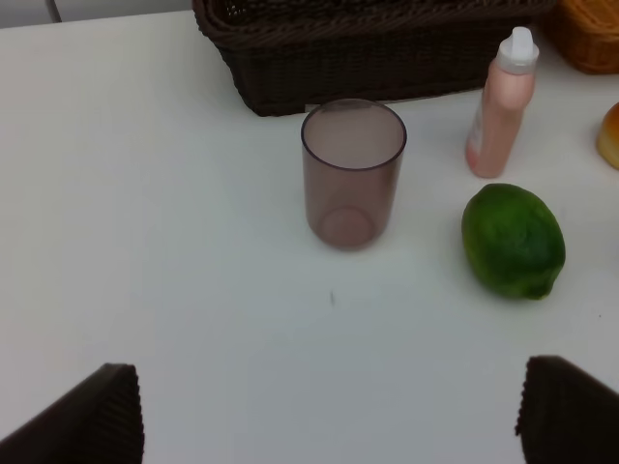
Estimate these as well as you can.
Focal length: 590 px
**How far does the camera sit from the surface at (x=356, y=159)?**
17.6in

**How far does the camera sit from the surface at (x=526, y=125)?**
22.0in

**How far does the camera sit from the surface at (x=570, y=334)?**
16.4in

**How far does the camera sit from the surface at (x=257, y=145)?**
21.4in

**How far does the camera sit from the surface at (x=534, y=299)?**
16.7in

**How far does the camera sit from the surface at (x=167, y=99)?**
23.1in

